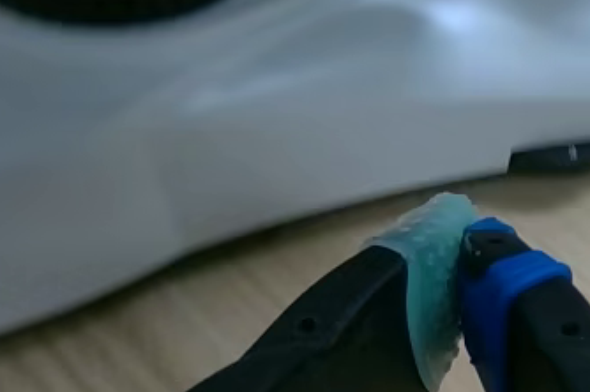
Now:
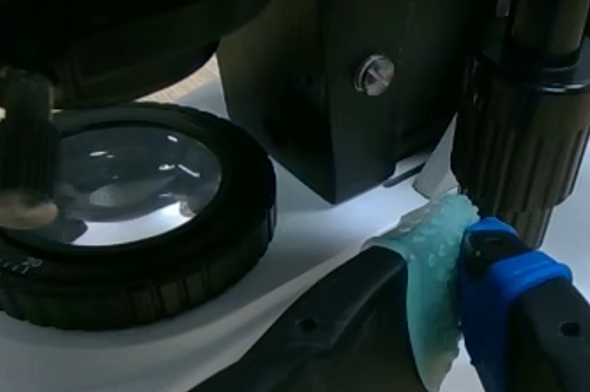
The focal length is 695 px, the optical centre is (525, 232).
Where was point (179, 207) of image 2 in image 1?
out of view
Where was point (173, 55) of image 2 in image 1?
moved
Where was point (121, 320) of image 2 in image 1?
[120, 20]
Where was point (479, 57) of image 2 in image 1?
out of view
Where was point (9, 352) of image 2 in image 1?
[21, 49]
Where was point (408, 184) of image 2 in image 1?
out of view
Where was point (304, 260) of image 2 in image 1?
out of view
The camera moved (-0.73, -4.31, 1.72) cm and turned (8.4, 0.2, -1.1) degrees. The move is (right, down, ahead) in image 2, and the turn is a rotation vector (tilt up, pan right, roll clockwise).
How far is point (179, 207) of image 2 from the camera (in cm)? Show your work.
Match in image 1: out of view, so can't triangulate
Depth ≈ 14.7 cm
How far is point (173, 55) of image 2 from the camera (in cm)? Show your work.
Match in image 1: it moved, so can't triangulate
Depth ≈ 8.6 cm
